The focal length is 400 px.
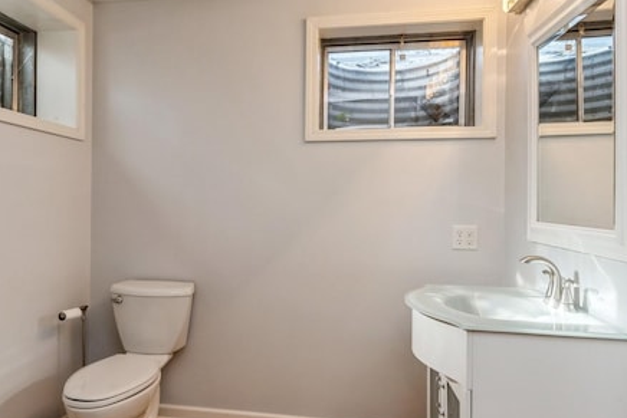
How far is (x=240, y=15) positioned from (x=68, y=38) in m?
0.95

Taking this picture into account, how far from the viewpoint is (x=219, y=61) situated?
2085mm

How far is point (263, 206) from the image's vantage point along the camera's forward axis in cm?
210

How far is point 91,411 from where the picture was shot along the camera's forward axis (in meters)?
1.47

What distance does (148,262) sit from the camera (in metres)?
2.14

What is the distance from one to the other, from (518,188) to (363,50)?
1.08m

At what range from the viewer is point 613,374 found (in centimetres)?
118

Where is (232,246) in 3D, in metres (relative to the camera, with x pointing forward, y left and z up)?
(2.12, 0.45, -0.20)

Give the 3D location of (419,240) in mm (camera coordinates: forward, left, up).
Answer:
(2062, -519, -154)

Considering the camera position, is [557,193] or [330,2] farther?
[330,2]

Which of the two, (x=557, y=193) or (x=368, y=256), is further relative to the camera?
(x=368, y=256)

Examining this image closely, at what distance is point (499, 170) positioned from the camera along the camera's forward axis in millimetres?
2032

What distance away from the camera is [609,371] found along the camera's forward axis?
1184mm

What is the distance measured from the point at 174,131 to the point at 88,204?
25.6 inches

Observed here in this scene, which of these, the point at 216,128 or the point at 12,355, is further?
the point at 216,128

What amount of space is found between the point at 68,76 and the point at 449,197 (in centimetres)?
210

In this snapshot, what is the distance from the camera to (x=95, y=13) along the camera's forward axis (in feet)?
6.90

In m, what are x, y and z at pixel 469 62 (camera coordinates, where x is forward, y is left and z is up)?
(2.18, -0.82, 0.79)

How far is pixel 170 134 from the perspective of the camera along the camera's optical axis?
211 cm

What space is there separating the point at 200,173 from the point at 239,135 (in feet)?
0.97

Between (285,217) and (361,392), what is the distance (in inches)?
38.7
